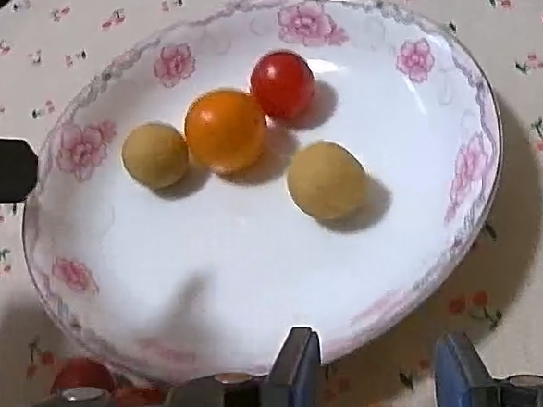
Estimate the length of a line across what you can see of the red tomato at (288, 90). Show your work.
Physical size ≈ 2.8 cm
Edge pixels: (259, 61), (307, 108)
Apparent size = √((307 − 259)² + (108 − 61)²) = 67 px
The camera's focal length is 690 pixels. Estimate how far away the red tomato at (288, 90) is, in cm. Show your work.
Distance = focal length × physical size / apparent size = 690 × 2.8 / 67 = 28.8 cm
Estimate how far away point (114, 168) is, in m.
0.281
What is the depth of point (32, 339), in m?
0.248
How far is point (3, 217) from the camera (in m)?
0.288
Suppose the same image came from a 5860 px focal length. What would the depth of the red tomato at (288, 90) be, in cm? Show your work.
Distance = focal length × physical size / apparent size = 5860 × 2.8 / 67 = 244.9 cm
